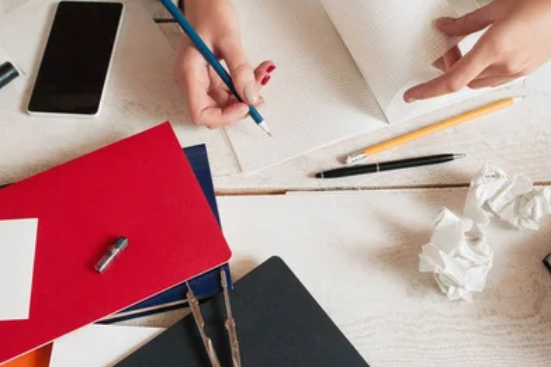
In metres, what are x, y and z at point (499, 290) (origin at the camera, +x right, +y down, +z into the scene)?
(0.22, 0.11, 0.60)

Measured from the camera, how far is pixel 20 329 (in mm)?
563

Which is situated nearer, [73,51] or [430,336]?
[430,336]

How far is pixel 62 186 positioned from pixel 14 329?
0.47 feet

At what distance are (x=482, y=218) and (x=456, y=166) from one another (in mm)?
70

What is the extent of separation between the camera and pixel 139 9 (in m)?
0.76

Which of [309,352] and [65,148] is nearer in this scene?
[309,352]

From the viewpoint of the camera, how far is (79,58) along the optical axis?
0.71 meters

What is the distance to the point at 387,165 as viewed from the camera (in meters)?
0.66

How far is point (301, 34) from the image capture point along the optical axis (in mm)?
731

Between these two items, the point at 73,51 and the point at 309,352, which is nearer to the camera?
the point at 309,352

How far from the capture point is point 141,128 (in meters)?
0.69

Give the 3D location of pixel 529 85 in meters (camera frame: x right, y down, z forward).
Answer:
(0.29, -0.11, 0.70)

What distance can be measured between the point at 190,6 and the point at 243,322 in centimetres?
37

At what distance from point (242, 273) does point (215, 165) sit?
0.41 ft

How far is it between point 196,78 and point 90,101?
12cm

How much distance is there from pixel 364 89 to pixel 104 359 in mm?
391

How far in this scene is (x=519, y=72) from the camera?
66cm

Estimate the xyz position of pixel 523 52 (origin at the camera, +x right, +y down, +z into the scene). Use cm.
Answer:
(26, -14, 64)

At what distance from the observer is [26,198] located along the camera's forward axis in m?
0.62

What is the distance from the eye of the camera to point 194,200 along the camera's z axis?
24.1 inches
